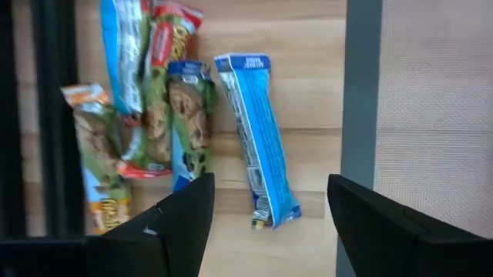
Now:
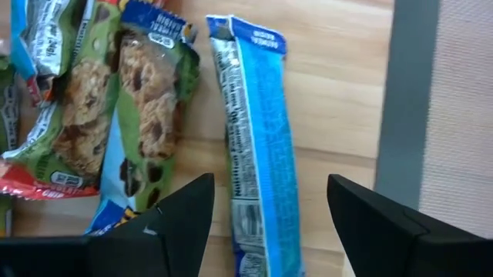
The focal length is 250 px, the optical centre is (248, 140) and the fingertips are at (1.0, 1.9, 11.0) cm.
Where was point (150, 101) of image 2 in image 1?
[191, 118]
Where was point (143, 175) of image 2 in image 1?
[195, 160]
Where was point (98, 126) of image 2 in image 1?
[165, 136]
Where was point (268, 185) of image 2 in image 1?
[264, 157]
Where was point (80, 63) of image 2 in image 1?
[151, 104]
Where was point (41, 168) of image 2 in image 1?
[142, 163]
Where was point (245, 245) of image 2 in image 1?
[258, 192]
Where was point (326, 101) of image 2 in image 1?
[302, 94]
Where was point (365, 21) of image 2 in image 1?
[326, 32]
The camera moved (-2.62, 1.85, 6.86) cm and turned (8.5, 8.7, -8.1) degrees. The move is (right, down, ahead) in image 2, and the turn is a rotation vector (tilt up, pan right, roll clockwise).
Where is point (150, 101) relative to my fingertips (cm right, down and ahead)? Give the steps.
Match in image 1: (191, 118)
Lens distortion: small
Corrected for the turn = (191, 118) rotated by (-8.5, -8.7, 8.1) degrees = (151, 144)
Disparity in y = 144 - 101 = 43 px
Pixels from centre = 144 - 140 = 4 px
Depth = (focal length × move down - pixels from centre × move ahead) / disparity = (250 × 1.85 - 4 × 6.86) / 43 = (462.5 - 27.44) / 43 = 435.06 / 43 = 10.1 cm
Right of the camera = (x - centre x) × depth / focal length = (150 - 248) × 10.1 / 250 = -4.0 cm
Down from the camera = (y - centre y) × depth / focal length = (101 - 140) × 10.1 / 250 = -1.6 cm
From the fingertips = (right, down, depth) - fingertips = (-4.0, -1.6, 10.1) - (1.0, 1.9, 11.0) = (-5.0, -3.5, -0.9) cm
If I closed now, would that point be between the fingertips? no
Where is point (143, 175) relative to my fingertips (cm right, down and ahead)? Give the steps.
Match in image 1: (195, 160)
Lens distortion: small
Corrected for the turn = (195, 160) rotated by (-8.5, -8.7, 8.1) degrees = (147, 189)
Disparity in y = 189 - 175 = 14 px
Pixels from centre = 189 - 140 = 49 px
Depth = (focal length × move down - pixels from centre × move ahead) / disparity = (250 × 1.85 - 49 × 6.86) / 14 = (462.5 - 336.14) / 14 = 126.36 / 14 = 9.0 cm
Right of the camera = (x - centre x) × depth / focal length = (143 - 248) × 9.0 / 250 = -3.8 cm
Down from the camera = (y - centre y) × depth / focal length = (175 - 140) × 9.0 / 250 = 1.3 cm
From the fingertips = (right, down, depth) - fingertips = (-3.8, 1.3, 9.0) - (1.0, 1.9, 11.0) = (-4.8, -0.6, -2.0) cm
If I closed now, would that point be between the fingertips? maybe
